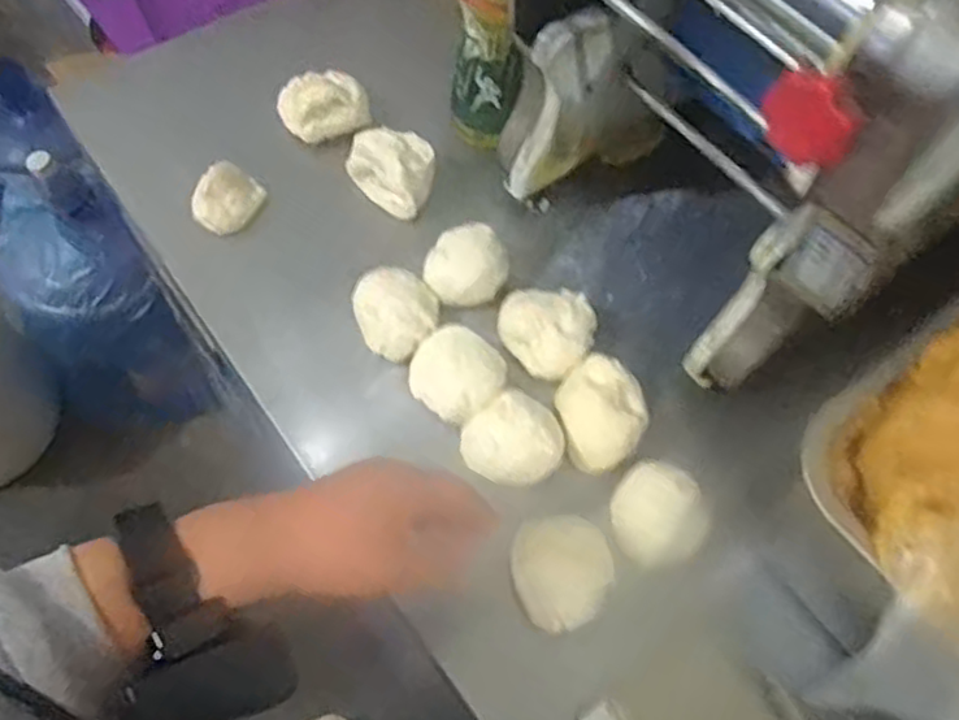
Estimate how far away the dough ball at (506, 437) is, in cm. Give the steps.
Endpoints: (460, 439), (565, 439)
Real size ≈ 7.5 cm
Size in the image = 565 - 460 = 105 px
Focal length ≈ 820 px
Distance = focal length * real size / size in the image = 820 * 7.5 / 105 = 58.6 cm
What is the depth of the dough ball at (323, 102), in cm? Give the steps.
Endpoints: (276, 108), (370, 108)
Real size ≈ 8.5 cm
Size in the image = 370 - 276 = 94 px
Distance = focal length * real size / size in the image = 820 * 8.5 / 94 = 74.1 cm
